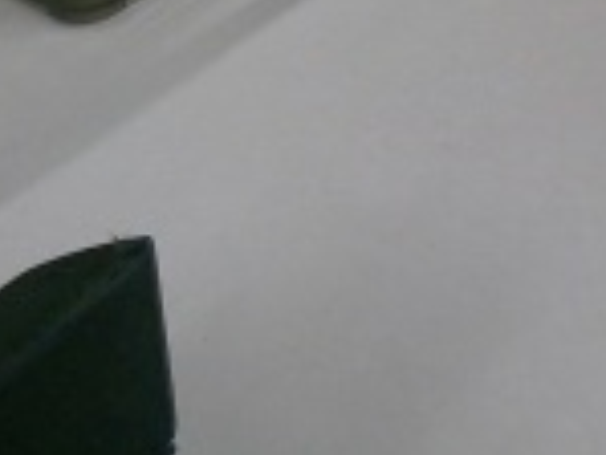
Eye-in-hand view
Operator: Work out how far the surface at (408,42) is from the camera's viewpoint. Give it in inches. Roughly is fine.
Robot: 9 inches
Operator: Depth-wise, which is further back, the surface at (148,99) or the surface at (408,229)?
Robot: the surface at (148,99)
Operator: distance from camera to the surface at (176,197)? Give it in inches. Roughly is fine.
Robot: 8 inches
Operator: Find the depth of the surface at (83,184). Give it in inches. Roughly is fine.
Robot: 8 inches
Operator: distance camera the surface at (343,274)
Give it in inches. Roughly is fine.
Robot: 7 inches
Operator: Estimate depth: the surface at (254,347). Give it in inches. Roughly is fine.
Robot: 7 inches
